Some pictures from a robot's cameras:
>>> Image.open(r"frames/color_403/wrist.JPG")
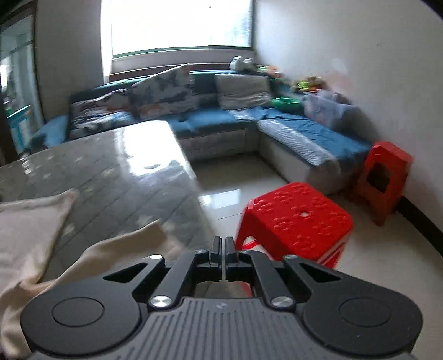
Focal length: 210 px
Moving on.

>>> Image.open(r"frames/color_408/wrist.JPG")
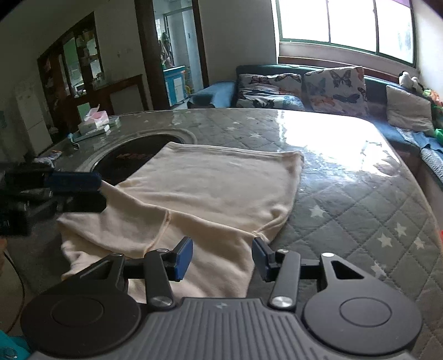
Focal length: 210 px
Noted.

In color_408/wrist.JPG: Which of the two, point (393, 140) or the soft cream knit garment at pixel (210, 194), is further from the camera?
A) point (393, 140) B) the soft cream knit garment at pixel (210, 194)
A) point (393, 140)

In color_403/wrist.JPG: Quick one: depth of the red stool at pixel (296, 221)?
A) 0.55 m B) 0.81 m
A) 0.55 m

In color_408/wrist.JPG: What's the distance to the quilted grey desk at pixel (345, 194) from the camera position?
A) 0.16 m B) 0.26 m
B) 0.26 m

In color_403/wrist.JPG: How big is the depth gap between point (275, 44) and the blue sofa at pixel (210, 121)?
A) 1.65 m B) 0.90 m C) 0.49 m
C) 0.49 m

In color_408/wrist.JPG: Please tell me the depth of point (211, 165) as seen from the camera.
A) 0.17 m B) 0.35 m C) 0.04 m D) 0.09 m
B) 0.35 m

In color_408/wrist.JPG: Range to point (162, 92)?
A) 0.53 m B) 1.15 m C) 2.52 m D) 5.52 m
C) 2.52 m

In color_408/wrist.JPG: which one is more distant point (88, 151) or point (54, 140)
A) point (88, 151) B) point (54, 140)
B) point (54, 140)

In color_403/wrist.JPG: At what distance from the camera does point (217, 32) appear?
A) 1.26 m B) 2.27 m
B) 2.27 m

